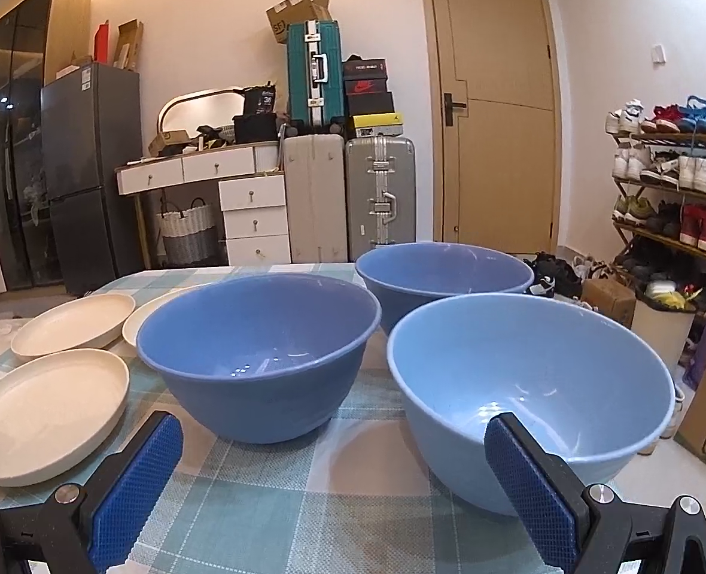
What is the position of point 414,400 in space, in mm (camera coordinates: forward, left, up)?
(164, -29, -52)

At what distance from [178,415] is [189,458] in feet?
0.199

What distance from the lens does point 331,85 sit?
1.850 metres

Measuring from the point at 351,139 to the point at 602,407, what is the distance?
76.47 inches

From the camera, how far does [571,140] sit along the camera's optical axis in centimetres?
233.9

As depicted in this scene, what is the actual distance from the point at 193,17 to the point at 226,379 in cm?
294.5

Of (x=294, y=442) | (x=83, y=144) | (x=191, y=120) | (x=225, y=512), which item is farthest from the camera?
(x=191, y=120)

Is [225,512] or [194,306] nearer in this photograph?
[225,512]

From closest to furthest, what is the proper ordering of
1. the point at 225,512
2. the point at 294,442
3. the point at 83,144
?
1. the point at 225,512
2. the point at 294,442
3. the point at 83,144

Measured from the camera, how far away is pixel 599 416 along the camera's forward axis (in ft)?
0.702

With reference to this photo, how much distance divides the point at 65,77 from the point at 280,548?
2807 mm

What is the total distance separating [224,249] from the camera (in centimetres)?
227.3

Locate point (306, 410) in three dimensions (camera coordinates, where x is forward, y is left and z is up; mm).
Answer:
(226, 30, -79)

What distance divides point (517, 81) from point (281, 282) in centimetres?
273.5

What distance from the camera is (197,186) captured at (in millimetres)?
2206

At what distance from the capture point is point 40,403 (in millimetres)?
275

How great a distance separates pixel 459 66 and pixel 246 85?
1494mm

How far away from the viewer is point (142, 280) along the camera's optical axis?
2.276 feet

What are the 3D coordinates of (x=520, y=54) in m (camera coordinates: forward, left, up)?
(2.131, -1.267, 1.756)

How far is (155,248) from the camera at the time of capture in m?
2.323

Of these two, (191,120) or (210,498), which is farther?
(191,120)

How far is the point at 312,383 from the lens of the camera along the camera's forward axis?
21.0 cm

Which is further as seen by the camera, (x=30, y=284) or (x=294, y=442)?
(x=30, y=284)
